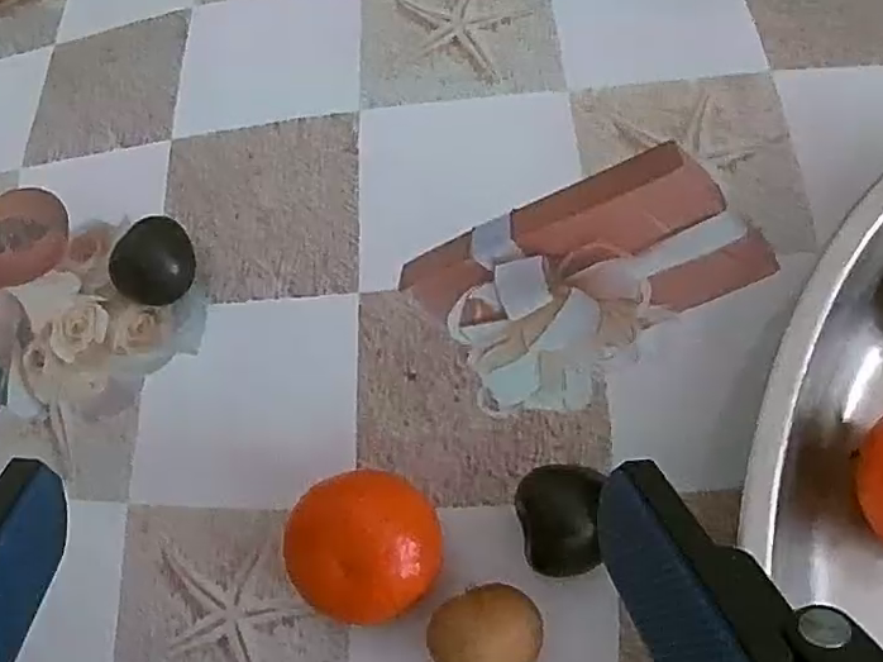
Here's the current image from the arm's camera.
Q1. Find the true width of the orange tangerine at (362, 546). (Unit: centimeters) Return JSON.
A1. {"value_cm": 3.7}

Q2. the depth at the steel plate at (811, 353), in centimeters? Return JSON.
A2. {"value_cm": 14.7}

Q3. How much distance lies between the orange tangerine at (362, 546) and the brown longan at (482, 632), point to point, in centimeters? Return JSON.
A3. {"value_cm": 3.3}

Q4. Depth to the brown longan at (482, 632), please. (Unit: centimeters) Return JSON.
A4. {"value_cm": 15.3}

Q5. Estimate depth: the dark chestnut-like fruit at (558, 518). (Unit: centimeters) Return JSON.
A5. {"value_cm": 16.0}

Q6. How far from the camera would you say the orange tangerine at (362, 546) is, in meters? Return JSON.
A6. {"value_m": 0.161}

